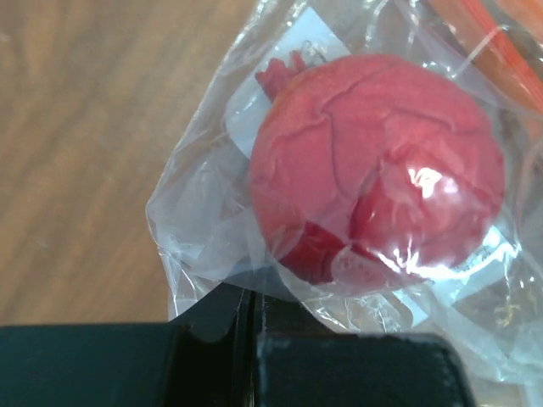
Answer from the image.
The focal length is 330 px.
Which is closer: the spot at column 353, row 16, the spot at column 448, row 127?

The spot at column 448, row 127.

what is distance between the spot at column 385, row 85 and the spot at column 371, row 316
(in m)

Around 0.114 meters.

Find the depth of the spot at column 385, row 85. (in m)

Around 0.083 meters.

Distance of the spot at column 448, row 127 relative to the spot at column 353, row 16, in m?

Around 0.055 meters.

